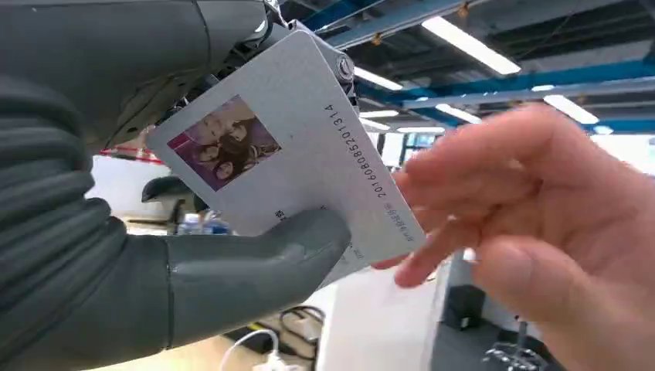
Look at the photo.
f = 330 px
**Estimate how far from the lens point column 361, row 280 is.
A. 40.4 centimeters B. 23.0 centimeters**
A. 40.4 centimeters

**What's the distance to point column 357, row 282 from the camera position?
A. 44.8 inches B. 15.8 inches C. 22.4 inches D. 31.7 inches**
B. 15.8 inches

